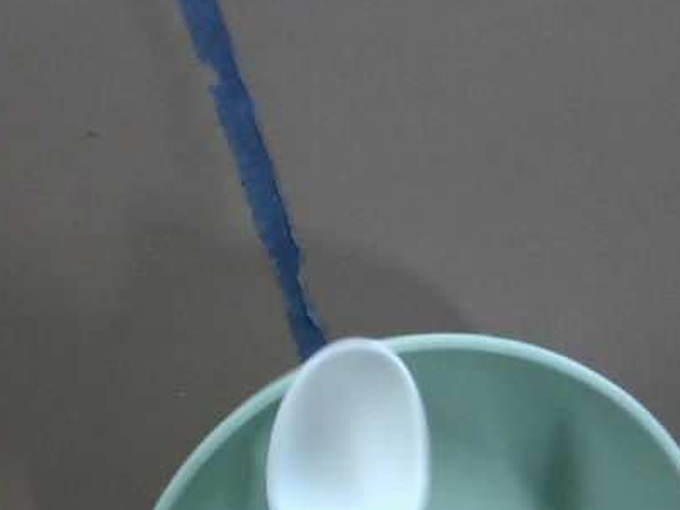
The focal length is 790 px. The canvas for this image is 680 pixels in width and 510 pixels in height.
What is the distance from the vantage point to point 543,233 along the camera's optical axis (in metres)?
0.223

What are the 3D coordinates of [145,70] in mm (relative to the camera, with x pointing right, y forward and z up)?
(-51, 206, 48)

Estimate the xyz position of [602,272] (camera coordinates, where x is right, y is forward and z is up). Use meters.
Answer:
(0.074, 0.226, -0.005)

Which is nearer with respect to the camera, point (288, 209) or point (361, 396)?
point (361, 396)

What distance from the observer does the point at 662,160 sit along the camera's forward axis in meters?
0.225

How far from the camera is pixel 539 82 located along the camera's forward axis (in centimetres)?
21.9

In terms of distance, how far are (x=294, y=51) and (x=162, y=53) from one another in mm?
35

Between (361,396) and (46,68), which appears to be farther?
(46,68)

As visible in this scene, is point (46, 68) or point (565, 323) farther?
point (565, 323)

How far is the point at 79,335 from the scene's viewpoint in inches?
8.26

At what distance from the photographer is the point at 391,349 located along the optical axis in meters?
0.194

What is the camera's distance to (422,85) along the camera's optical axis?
0.216m

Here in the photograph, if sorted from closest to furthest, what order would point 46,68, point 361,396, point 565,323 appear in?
point 361,396 < point 46,68 < point 565,323

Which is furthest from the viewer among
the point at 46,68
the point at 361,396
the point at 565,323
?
the point at 565,323

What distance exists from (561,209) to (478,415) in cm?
6.2

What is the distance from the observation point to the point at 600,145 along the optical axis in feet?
0.731

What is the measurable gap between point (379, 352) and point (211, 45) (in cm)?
9.6

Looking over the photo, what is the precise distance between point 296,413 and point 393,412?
0.80 inches

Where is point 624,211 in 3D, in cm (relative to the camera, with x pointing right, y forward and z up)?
(7.9, 22.5, 1.2)

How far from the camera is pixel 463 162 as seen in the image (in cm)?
21.9

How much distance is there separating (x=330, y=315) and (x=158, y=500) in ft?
0.218

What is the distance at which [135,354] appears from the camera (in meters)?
0.212
